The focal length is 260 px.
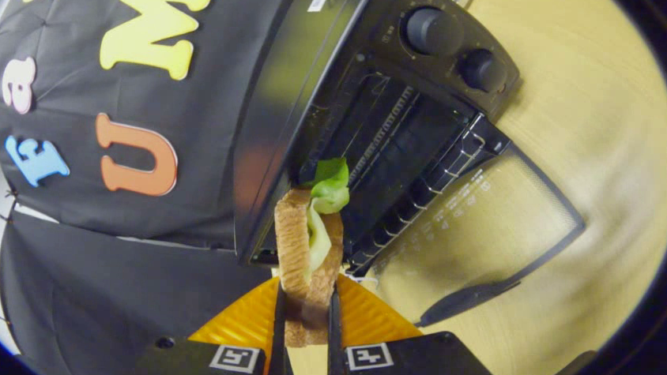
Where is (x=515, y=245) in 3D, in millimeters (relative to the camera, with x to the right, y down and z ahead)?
(173, 65, 186)

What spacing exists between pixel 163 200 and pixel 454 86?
83.7 cm

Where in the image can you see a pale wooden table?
[591,108]

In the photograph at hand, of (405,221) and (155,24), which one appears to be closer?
(405,221)

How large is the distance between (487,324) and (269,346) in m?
0.240

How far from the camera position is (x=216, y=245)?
866 millimetres

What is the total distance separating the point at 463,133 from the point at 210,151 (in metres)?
0.613

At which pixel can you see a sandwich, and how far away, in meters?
(310, 260), 0.120 meters

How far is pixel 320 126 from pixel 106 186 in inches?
34.03

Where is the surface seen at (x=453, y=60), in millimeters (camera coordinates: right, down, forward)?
(90, -102, 146)

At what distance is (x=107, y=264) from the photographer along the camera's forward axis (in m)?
0.631

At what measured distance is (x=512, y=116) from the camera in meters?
0.200

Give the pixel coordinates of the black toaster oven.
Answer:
[379, 102]

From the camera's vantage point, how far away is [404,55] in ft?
0.449

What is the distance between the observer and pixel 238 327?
0.081 meters

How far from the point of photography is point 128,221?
698mm

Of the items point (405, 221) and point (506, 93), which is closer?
point (506, 93)

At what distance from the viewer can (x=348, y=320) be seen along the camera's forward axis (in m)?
0.091

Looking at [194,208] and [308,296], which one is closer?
[308,296]

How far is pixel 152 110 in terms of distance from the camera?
1.656ft
